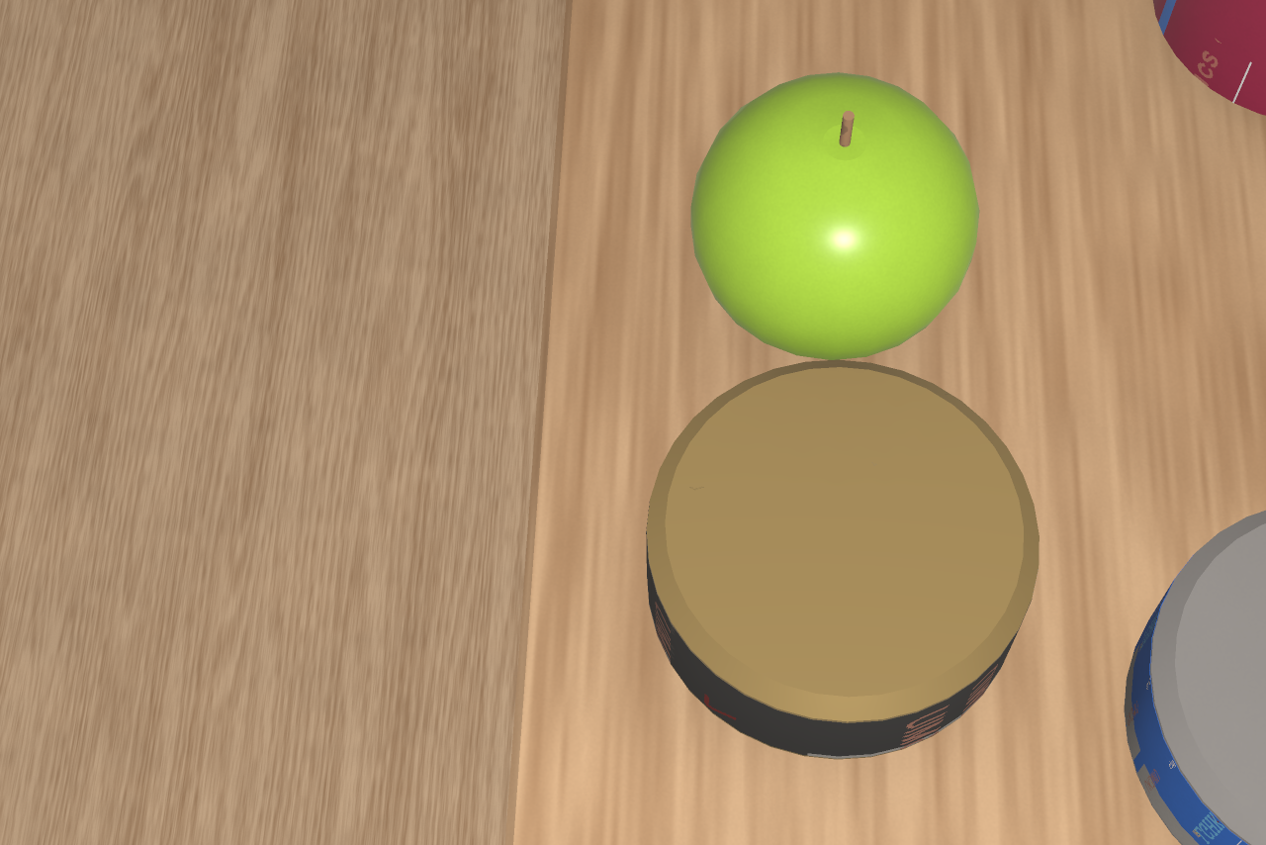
From the viewpoint of this photo, the spot at [183, 554] is 130.1 cm away.
Of the can at [839, 558] and the spot at [183, 767], the camera is farther from the spot at [183, 767].
In this photo, of the spot at [692, 43] and the spot at [757, 799], the one closer to the camera is the spot at [757, 799].
